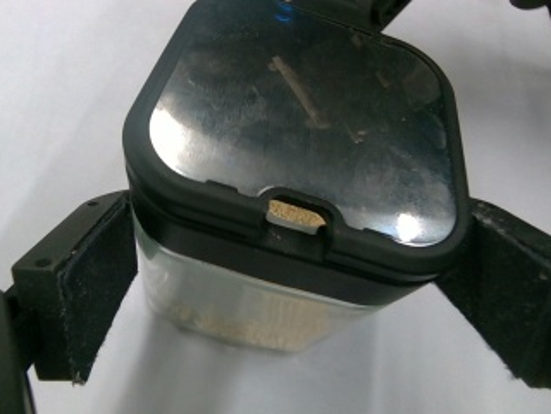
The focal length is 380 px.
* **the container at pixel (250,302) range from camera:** 10 centimeters
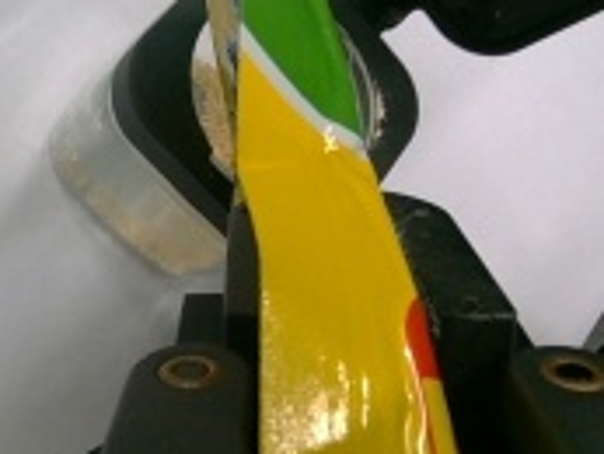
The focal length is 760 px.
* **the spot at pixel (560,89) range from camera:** 38 centimeters
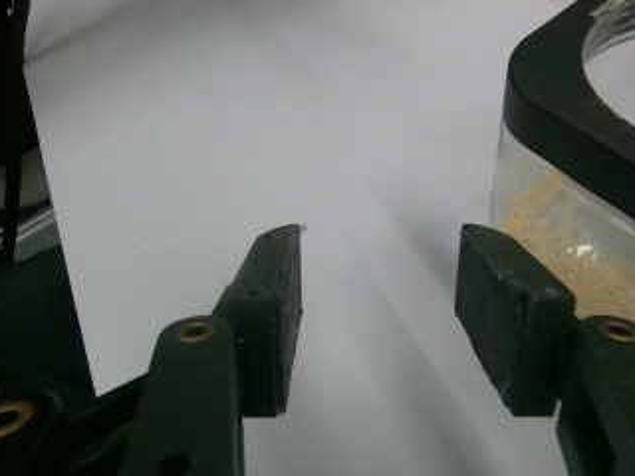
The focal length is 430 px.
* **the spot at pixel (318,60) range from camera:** 25 centimeters
